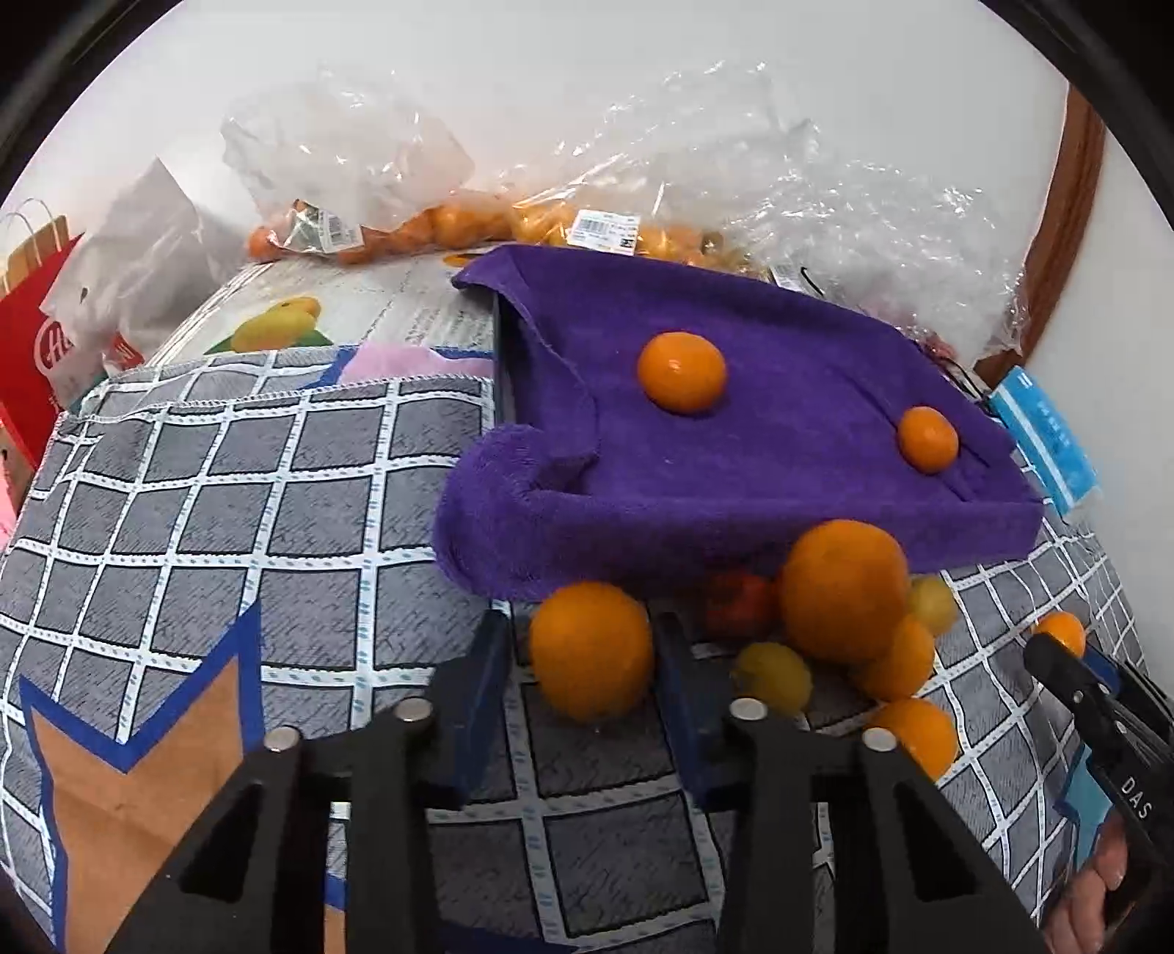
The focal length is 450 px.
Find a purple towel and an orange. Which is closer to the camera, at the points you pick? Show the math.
Purple towel: pixel (734, 515), depth ~ 12.0 cm
Orange: pixel (591, 649), depth ~ 9.9 cm
Comparison: 9.9 < 12.0
Closer to the camera: orange
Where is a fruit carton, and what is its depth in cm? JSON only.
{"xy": [294, 330], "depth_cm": 20.9}
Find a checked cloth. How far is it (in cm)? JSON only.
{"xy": [220, 515], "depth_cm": 12.9}
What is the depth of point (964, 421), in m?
0.23
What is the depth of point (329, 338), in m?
0.21
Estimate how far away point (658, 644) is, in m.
0.10
